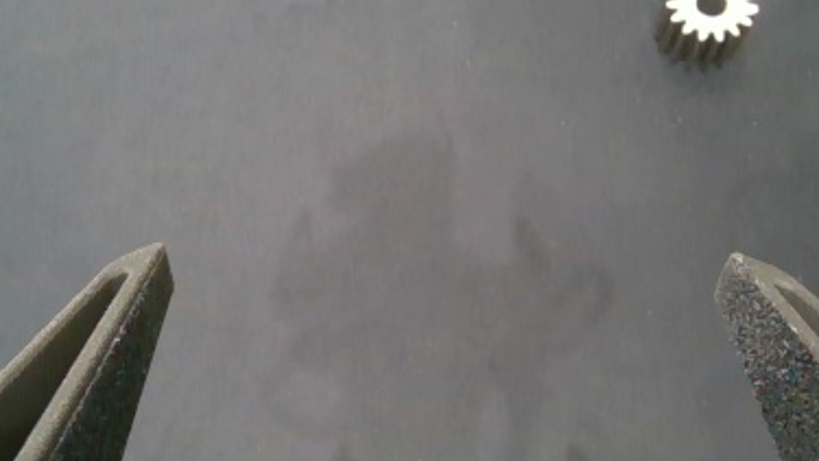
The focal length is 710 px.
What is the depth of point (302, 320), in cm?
35.7
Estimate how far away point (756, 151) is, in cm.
35.4
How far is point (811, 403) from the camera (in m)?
0.097
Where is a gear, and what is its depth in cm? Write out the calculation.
Position in the image: (708, 9)
Edges: (667, 3), (746, 28)
Size in pixels = sqrt((746 - 667)^2 + (28 - 3)^2) = 83 px
Physical size: about 4.0 cm
Distance from the camera = focal length * physical size / size in pixels = 710 * 4.0 / 83 = 34.2 cm
